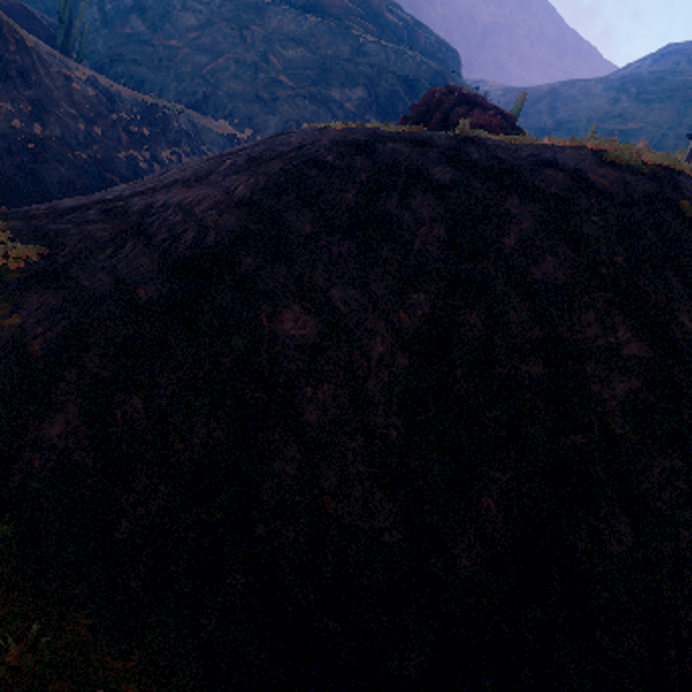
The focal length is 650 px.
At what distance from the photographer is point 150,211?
46.1ft

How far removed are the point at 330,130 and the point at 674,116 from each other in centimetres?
5540

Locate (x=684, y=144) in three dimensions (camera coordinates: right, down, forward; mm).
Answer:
(28938, -16617, 59518)

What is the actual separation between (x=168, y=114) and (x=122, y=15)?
21951 millimetres

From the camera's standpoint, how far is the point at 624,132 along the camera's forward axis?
63279 mm

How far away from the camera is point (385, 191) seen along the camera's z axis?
1266cm

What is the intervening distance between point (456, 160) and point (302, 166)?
3.14 metres

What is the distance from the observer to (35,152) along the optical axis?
2611cm

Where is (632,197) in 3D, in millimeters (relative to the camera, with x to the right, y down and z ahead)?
(4679, -2330, 11242)

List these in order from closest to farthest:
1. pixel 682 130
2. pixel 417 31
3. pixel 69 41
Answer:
pixel 69 41 < pixel 682 130 < pixel 417 31

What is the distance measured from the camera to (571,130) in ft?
218

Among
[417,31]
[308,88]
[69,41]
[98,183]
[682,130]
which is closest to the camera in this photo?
[98,183]

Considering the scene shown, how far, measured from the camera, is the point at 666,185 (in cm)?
1159

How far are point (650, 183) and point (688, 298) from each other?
9.36 feet

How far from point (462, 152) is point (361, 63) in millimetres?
41332

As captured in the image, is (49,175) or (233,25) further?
(233,25)

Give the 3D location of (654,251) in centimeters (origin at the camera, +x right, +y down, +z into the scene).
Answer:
(464, -133, 1021)

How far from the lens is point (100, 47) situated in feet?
175

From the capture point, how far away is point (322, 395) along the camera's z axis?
9308mm

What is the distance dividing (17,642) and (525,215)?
9.68m

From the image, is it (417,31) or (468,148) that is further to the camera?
(417,31)

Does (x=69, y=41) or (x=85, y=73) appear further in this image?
(x=69, y=41)

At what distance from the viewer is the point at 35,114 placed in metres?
28.1
